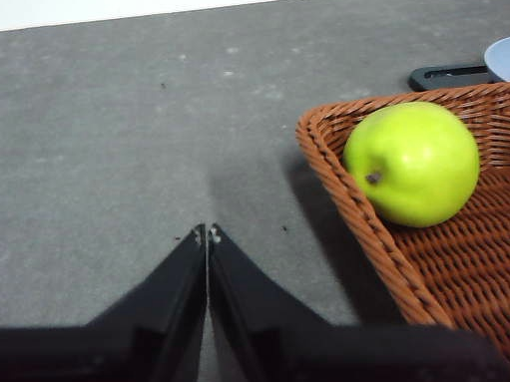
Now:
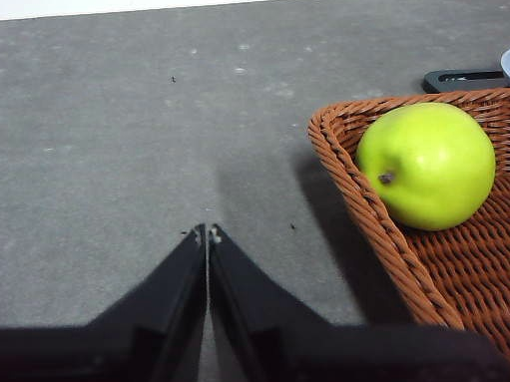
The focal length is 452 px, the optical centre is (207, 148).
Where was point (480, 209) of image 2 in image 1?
[467, 204]
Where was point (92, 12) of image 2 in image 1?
[80, 21]
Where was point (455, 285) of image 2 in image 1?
[445, 280]
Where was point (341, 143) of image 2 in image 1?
[329, 144]
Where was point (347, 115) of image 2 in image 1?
[334, 116]
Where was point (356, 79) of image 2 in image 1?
[344, 79]
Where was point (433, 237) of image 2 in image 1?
[422, 234]
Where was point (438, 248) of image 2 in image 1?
[427, 244]
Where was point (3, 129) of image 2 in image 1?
out of view
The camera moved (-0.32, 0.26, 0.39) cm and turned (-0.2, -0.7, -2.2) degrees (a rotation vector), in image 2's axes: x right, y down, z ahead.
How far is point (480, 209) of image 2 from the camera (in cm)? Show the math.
In image 1: (467, 204)
Lens distortion: small
Without the rotation = (467, 204) rotated by (0.2, 0.7, 2.2) degrees = (472, 213)
Parallax in x = 472 - 480 = -8 px, too small to triangulate
Depth by eye ≈ 28.8 cm
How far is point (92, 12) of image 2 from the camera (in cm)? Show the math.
In image 1: (80, 21)
Lens distortion: small
Without the rotation = (80, 21) rotated by (0.2, 0.7, 2.2) degrees = (91, 15)
Parallax in y = 15 - 12 = 3 px, too small to triangulate
Depth by eye ≈ 70.8 cm
